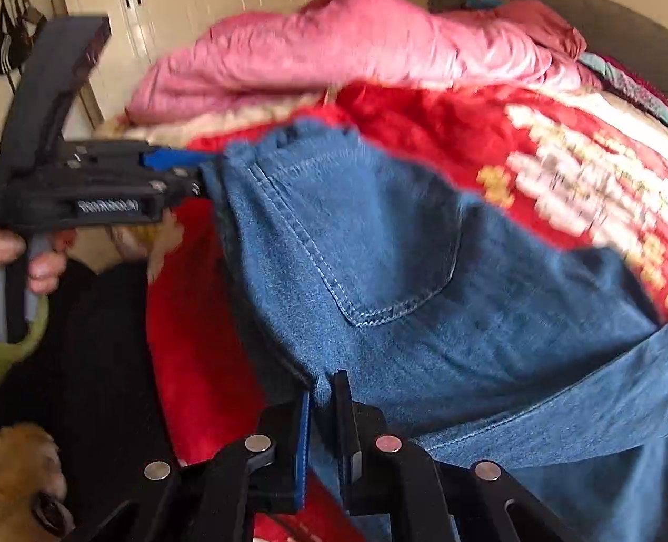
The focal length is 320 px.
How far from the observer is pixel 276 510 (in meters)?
0.058

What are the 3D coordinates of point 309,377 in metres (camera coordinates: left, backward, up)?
(0.009, -0.116, -0.040)

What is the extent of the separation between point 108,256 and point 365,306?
377 millimetres

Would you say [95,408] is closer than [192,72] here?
Yes

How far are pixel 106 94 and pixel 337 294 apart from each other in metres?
2.215

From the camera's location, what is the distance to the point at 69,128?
5.255ft

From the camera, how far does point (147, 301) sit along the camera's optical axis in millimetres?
197

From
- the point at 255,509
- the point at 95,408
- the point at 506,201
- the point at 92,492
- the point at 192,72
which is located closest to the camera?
the point at 255,509

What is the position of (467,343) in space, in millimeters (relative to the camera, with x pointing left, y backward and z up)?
(-59, -132, -31)

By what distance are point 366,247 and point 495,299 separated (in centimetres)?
6.7

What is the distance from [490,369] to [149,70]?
666 millimetres

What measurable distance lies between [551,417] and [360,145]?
0.187 metres

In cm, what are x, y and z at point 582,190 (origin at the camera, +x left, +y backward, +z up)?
(-24.3, -24.0, 8.6)

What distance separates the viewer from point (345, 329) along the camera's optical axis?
5.31 inches

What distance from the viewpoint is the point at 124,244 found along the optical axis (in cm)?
31.9

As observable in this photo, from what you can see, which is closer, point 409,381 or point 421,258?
point 409,381

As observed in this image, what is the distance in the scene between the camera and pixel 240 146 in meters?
0.178

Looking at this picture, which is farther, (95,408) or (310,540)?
(95,408)

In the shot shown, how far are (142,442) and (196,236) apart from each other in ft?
0.511

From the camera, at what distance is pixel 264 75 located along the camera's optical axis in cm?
44.6

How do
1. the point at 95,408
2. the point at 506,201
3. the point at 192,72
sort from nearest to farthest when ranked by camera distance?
1. the point at 95,408
2. the point at 506,201
3. the point at 192,72

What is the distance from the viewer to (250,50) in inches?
16.56

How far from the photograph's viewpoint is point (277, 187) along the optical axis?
0.153 metres
